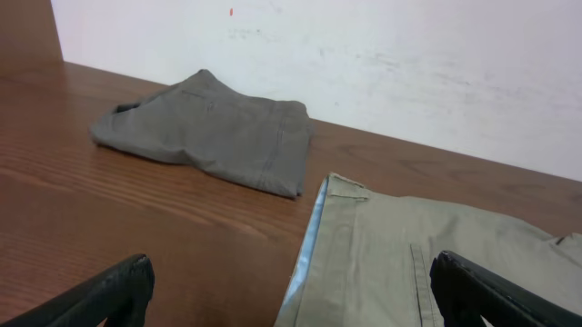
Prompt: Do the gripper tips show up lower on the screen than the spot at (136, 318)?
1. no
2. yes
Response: 1

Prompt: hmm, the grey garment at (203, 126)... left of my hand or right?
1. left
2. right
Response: 1

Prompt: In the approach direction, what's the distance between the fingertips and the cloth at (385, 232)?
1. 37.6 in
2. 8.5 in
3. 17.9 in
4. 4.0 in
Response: 2

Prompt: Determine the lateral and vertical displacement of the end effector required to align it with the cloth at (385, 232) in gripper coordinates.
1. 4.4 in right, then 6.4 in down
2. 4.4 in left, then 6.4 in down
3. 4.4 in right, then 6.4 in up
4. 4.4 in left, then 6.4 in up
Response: 1

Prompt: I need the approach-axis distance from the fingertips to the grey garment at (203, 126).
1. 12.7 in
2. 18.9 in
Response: 1

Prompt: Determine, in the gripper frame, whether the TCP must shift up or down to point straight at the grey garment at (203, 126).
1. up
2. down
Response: 2

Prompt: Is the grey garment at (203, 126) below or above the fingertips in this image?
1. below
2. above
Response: 2

